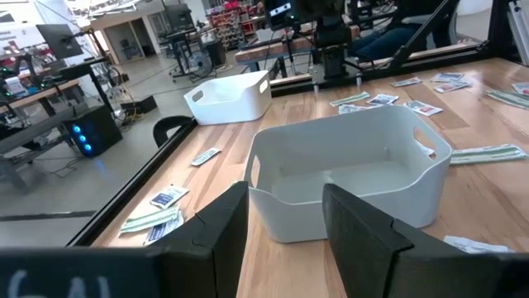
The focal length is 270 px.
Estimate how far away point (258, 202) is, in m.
0.264
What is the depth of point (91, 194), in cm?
228.3
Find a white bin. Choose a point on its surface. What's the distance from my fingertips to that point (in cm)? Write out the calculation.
Where the fingertips would meet: at (291, 198), depth ≈ 11.0 cm
White bin: at (225, 92), depth ≈ 76.7 cm
Forward = object depth − fingertip depth = 76.7 − 11.0 = 65.7 cm
Right of the fingertips ≈ -12.9 cm
Down from the fingertips ≈ -18.9 cm
Straight-line distance = √(forward² + right² + down²) = √(65.7² + (-12.9)² + (-18.9)²) = 69.6 cm
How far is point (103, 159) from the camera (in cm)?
291.8
